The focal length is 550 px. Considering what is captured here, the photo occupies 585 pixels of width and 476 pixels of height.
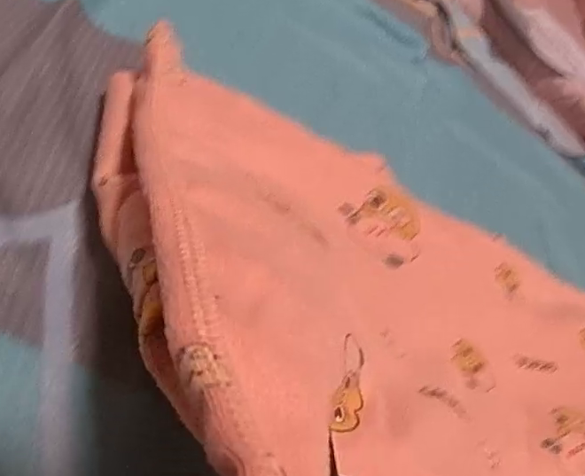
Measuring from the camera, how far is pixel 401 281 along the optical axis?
0.797ft

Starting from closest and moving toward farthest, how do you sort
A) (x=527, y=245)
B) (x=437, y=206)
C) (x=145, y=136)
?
(x=145, y=136) → (x=437, y=206) → (x=527, y=245)

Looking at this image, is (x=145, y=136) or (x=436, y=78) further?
(x=436, y=78)

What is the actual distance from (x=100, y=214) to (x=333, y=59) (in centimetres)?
24.7

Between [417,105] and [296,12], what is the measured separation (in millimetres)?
115

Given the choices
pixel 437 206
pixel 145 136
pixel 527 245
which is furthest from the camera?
pixel 527 245

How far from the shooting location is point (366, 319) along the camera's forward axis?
20.6 centimetres

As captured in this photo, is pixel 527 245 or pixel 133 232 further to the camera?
pixel 527 245

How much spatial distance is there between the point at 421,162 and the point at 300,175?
0.473 ft

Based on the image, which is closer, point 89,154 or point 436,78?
point 89,154

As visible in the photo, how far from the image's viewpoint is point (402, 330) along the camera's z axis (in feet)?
0.725

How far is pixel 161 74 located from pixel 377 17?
0.989 ft

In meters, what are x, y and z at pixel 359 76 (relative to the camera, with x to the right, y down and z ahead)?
(0.047, -0.114, 0.369)

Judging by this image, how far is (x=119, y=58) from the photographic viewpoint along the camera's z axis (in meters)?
0.235

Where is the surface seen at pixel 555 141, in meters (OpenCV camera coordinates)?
(0.317, -0.124, 0.600)

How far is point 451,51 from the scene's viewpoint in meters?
0.540

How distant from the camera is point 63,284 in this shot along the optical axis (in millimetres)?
156

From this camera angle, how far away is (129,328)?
161mm

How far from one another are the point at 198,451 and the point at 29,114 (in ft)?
0.448

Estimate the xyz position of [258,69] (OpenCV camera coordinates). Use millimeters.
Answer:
(-19, -95, 296)

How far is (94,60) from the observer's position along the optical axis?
0.224 m

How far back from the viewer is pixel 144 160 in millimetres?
155

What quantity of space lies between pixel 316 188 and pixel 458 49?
41.5 centimetres
